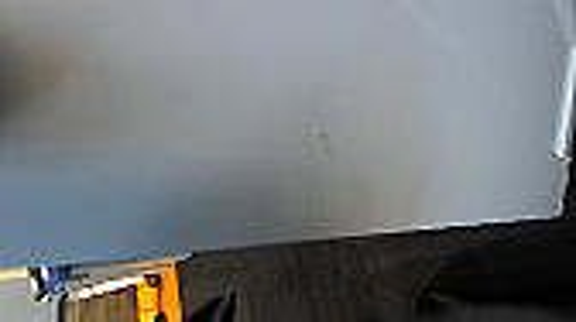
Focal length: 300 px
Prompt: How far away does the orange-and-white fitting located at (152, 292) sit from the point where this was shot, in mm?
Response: 1905 mm

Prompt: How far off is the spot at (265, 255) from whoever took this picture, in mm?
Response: 1259 mm

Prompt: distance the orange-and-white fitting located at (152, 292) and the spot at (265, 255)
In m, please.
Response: 1.086 m

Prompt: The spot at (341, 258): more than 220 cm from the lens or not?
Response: Nope

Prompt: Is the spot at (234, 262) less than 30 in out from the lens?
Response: Nope

